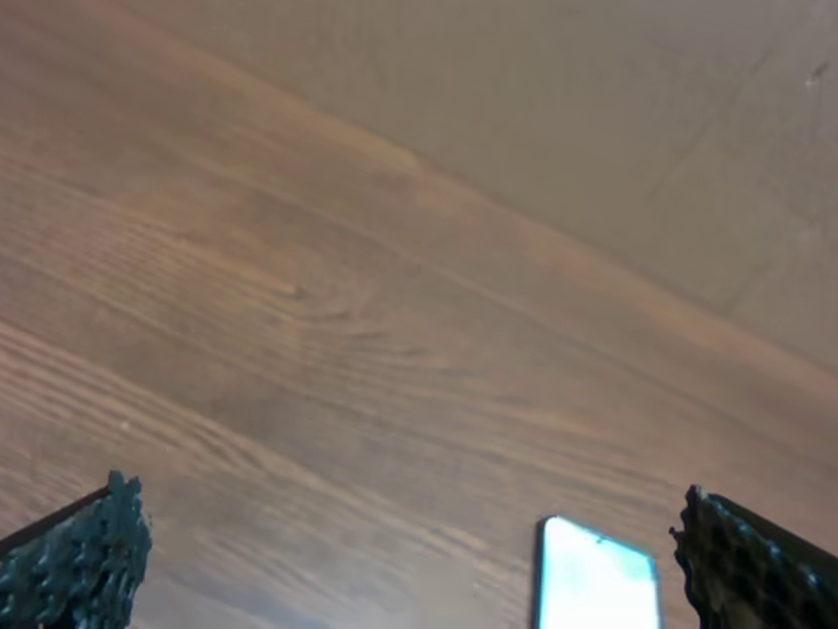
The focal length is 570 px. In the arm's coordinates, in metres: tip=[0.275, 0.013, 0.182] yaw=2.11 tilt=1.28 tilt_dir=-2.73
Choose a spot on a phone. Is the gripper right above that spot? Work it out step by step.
Phone: pixel (597, 577)
Where the gripper would land: below the image
Error right in the image ~ 0.191 m
Error up in the image ~ 0.084 m
Image right, in the arm's axes = (cos(yaw), sin(yaw)) = (cos(2.11), sin(2.11)) = (-0.513, 0.858)
Image up, in the arm's axes = (-sin(yaw), cos(yaw)) = (-0.858, -0.513)
Move = error right * image right + error up * image up = 0.191 * (-0.513, 0.858) + 0.084 * (-0.858, -0.513) = (-0.170, 0.121) m
Target = tip + move = (0.275, 0.013) + (-0.170, 0.121) = (0.105, 0.134) m
Distance to move = sqrt((-0.170)**2 + 0.121**2) = 0.209 m
Lined up (within 0.02 m)? 0.209 >= 0.02, so no
